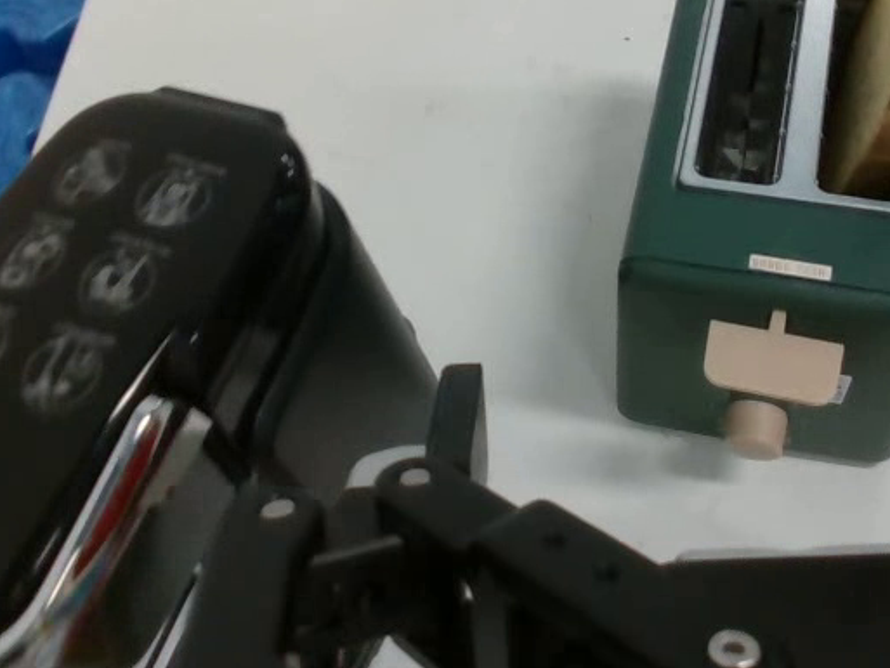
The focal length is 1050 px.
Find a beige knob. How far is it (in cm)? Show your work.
Pixel: (753, 420)
Opposite edges: (726, 429), (786, 429)
Span in pixels = 786 - 726 = 60 px
Actual span ≈ 2.6 cm
Depth = focal length · actual span / span in pixels = 1050 · 2.6 / 60 = 45.5 cm
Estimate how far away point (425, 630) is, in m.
0.135
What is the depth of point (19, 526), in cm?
27.3
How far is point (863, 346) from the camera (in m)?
0.402
